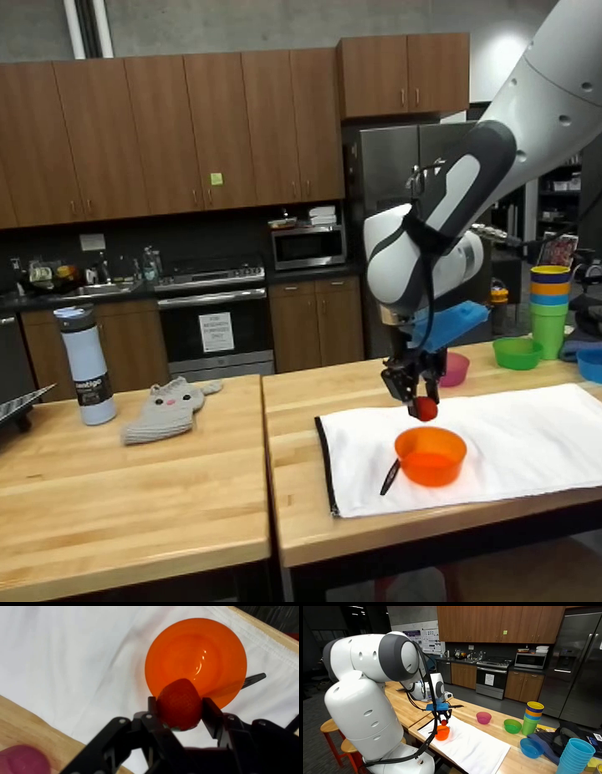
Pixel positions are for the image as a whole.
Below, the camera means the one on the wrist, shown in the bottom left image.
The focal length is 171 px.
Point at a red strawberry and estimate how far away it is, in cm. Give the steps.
Position in the image: (180, 700)
Edges: (165, 686), (194, 727)
Span in pixels = √((194 - 165)² + (727 - 686)²) = 50 px
True span ≈ 4.6 cm
Distance from the camera = focal length × true span / span in pixels = 171 × 4.6 / 50 = 15.7 cm
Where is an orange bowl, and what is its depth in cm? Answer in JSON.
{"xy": [194, 648], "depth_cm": 22.4}
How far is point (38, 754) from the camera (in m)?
0.328
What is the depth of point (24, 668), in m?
0.280
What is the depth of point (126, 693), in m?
0.271
